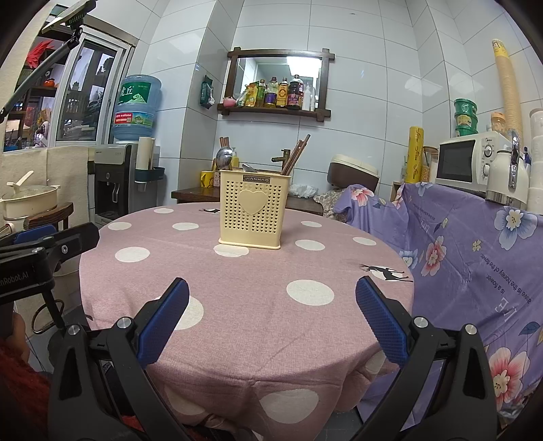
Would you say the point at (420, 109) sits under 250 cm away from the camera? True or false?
True.
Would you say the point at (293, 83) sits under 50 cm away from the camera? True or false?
False.
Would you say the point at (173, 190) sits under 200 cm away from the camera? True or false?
True.
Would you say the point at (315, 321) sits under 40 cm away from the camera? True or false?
True.
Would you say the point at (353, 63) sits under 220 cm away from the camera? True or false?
True.
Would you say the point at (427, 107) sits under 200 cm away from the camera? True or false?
True.
